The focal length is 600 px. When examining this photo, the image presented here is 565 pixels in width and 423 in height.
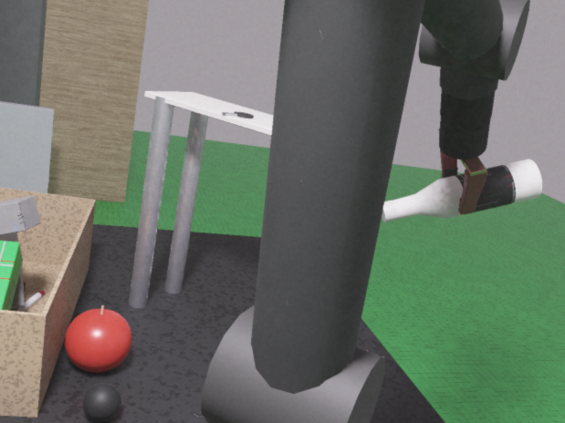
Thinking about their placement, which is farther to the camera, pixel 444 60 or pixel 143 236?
pixel 143 236

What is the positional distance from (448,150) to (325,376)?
1.643 feet

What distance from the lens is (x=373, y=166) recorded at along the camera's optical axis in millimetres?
322

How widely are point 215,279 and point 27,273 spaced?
300 millimetres

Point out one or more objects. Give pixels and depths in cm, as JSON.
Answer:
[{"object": "bottle", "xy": [450, 191], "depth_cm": 86.6}]

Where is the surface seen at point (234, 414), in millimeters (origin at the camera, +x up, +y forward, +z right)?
(-137, 405, -33)

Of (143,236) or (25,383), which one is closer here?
(25,383)

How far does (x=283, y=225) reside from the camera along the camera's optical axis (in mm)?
343

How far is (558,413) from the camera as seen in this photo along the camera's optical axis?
2056mm

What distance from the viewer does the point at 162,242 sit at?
1.158 metres

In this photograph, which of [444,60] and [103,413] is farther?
[444,60]

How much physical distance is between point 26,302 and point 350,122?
2.202 ft

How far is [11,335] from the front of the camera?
0.600 metres

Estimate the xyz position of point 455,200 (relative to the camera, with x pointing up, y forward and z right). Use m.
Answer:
(0.016, 0.865, 0.250)

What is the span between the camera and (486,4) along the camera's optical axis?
0.503 metres

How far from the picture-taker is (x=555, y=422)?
1998 mm

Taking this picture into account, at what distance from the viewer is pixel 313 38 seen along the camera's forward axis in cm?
29.1

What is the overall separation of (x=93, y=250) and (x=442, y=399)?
1391mm
